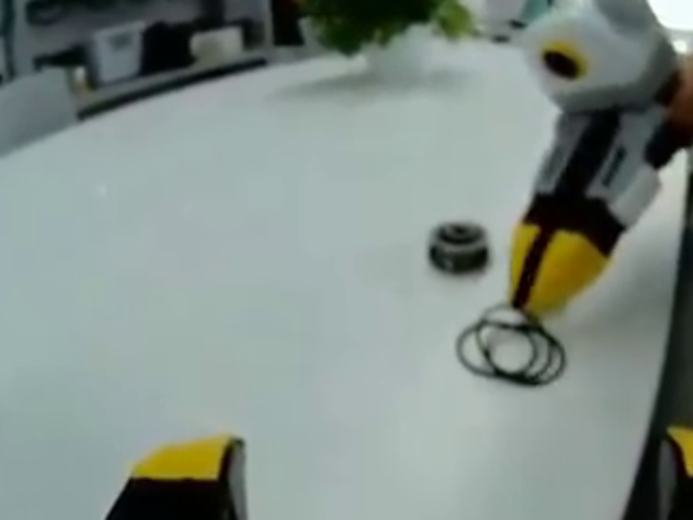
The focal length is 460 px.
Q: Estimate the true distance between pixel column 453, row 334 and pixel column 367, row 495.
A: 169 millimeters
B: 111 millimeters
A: B
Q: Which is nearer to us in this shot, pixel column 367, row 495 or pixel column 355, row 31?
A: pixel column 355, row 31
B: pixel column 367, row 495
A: B
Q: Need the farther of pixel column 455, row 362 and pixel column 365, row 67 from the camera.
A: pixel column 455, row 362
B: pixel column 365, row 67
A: B
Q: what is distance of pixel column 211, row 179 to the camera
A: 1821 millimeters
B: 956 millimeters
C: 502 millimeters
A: C
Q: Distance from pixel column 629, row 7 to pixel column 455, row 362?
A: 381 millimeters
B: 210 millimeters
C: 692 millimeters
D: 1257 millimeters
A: B
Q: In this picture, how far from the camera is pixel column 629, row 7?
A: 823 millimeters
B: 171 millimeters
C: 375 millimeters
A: B
